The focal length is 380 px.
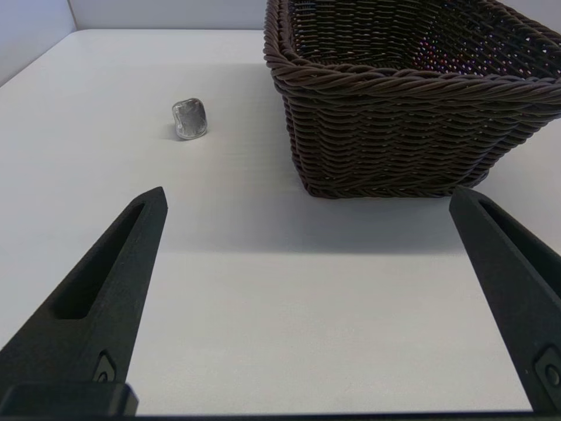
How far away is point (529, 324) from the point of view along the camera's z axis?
8.0 cm

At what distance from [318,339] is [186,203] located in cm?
14.3

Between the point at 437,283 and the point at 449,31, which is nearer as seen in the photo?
the point at 437,283

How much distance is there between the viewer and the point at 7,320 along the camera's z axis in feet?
0.681

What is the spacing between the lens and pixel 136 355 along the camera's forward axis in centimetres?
19.2

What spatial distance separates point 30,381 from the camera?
0.061 meters

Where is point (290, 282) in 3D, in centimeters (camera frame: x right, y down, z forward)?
(0.6, 4.3, 22.7)

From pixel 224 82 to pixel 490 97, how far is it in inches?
12.54

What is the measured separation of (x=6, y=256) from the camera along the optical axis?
243 mm

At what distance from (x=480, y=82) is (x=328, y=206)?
12.6cm

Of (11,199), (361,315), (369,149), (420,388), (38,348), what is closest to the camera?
(38,348)

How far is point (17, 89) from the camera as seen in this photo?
433 millimetres

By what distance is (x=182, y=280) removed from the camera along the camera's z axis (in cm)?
22.8

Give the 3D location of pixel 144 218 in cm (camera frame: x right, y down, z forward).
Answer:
(-3.7, 0.2, 10.2)

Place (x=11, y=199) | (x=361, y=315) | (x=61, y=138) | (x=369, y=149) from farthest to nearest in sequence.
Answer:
(x=61, y=138)
(x=11, y=199)
(x=369, y=149)
(x=361, y=315)

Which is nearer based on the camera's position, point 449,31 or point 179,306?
point 179,306

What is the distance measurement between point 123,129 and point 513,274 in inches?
14.13

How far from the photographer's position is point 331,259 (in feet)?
0.786

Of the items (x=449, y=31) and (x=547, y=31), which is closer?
(x=547, y=31)

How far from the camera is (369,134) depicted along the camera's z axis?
0.229m

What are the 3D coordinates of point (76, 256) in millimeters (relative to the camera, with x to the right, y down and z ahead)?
(-131, 29, 242)

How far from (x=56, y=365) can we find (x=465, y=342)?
0.194 m

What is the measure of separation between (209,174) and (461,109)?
190mm
